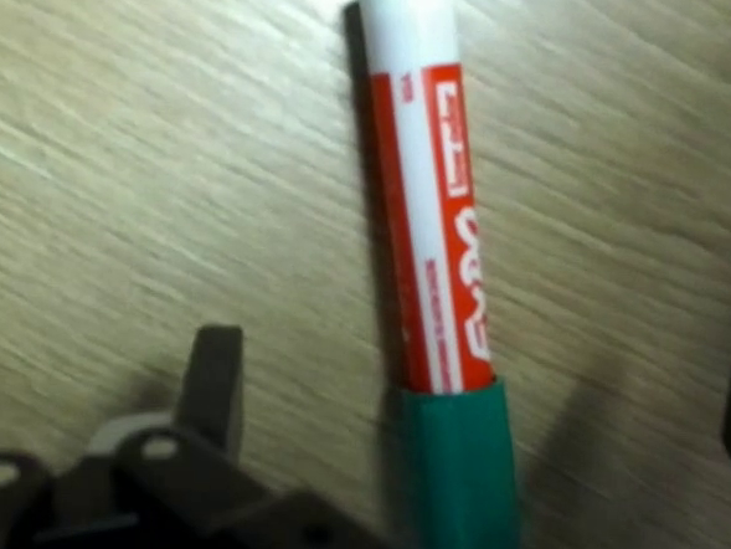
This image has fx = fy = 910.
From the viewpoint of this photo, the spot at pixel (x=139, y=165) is 7 in away.
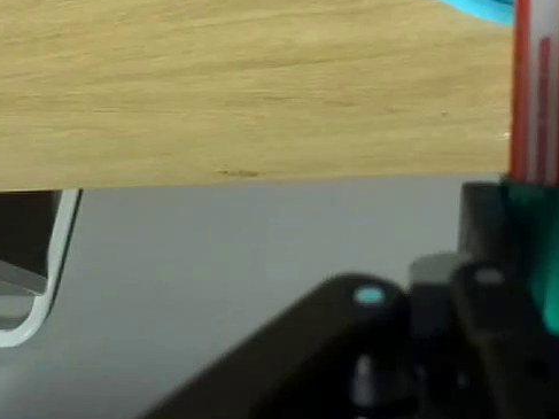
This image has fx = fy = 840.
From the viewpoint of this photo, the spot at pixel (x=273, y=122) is 19 in away.
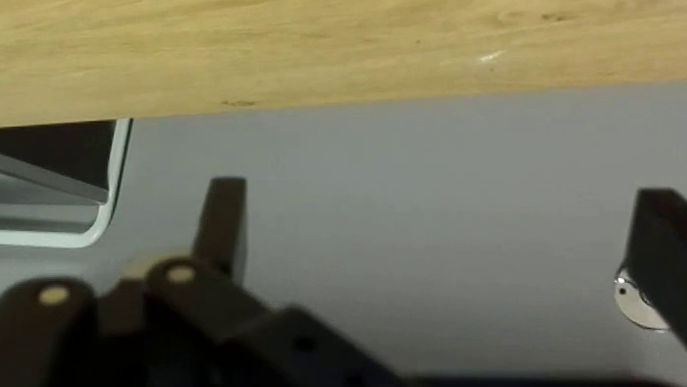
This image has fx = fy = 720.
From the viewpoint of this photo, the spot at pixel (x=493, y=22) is 14 in away.
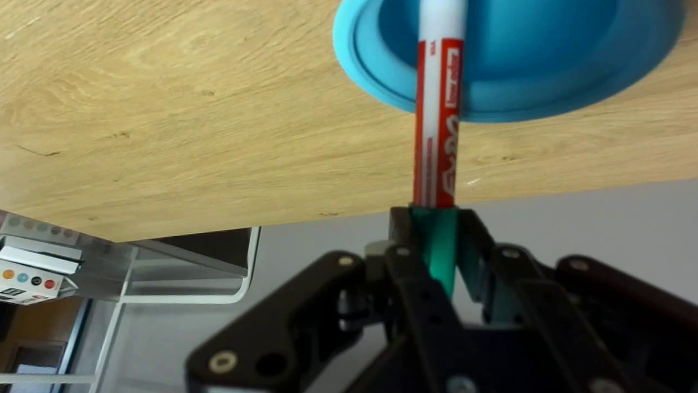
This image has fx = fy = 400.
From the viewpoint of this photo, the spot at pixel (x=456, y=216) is 6 in away.
